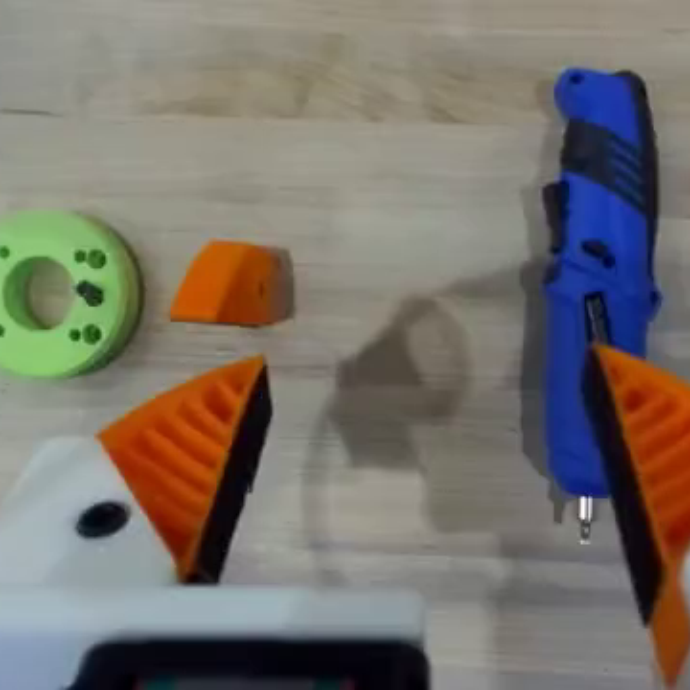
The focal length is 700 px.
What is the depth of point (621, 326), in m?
0.33
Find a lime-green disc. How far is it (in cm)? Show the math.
Pixel: (62, 351)
Opposite edges: (50, 211), (50, 376)
Size in the image = 376 - 211 = 165 px
True size ~ 8.5 cm
Distance = focal length * true size / size in the image = 700 * 8.5 / 165 = 36.1 cm
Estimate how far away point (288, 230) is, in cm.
37.3
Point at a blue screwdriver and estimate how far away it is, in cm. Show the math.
Pixel: (602, 296)
Opposite edges: (548, 305), (659, 305)
Size in the image = 659 - 548 = 111 px
True size ~ 5.4 cm
Distance = focal length * true size / size in the image = 700 * 5.4 / 111 = 34.1 cm
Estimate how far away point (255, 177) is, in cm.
37.4
